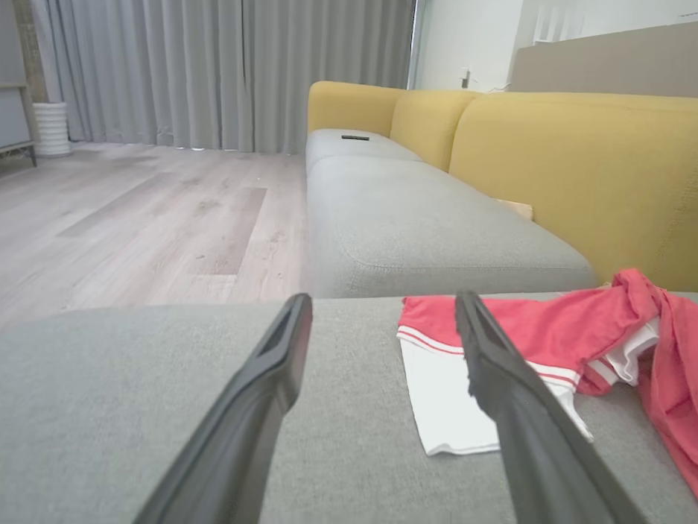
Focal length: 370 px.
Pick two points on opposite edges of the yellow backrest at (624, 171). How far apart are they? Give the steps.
Actual span ~ 41.4 cm
Opposite edges: (610, 276), (635, 95)
Span in pixels = sqrt((635 - 610)**2 + (276 - 95)**2) = 183 px
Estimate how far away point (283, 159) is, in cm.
319.9
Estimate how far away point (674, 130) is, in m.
0.668
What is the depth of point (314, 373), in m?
0.310
